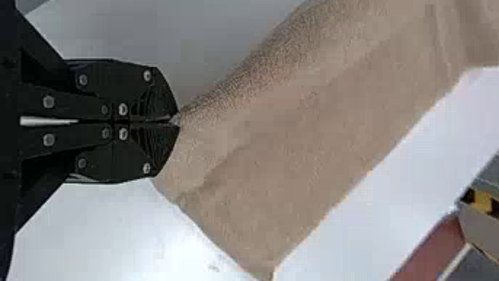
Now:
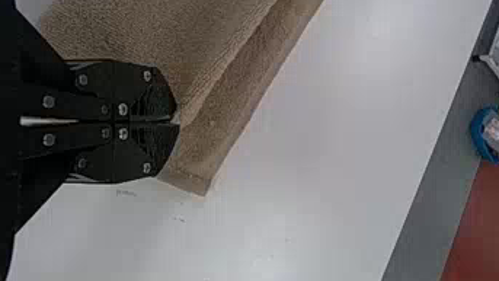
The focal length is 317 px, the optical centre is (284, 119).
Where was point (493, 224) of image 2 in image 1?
[409, 275]
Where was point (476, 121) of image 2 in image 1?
hidden
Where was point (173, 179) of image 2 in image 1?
[244, 264]
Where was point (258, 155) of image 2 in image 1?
[296, 251]
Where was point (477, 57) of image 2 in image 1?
hidden
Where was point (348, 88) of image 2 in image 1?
[369, 213]
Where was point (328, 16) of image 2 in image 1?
[378, 164]
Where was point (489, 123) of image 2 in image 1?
hidden
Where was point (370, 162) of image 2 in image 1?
[361, 264]
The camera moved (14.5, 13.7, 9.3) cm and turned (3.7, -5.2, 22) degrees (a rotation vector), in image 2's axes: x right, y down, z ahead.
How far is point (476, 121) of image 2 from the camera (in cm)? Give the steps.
Match in image 1: hidden, so can't triangulate
Depth by eye ≈ 190.3 cm
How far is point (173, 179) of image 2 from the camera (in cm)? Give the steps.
Match in image 1: (244, 264)
Lens distortion: small
With the camera's turn undone = (244, 264) rotated by (-3.7, 5.2, -22) degrees = (334, 288)
Disparity in x = 334 - 173 = 161 px
Pixels from centre = 334 - 284 = 50 px
Depth = (focal length · move right - pixels from centre · move ahead) / disparity = (317 · 14.5 - 50 · 9.3) / 161 = (4596.5 - 465) / 161 = 4131.5 / 161 = 25.7 cm
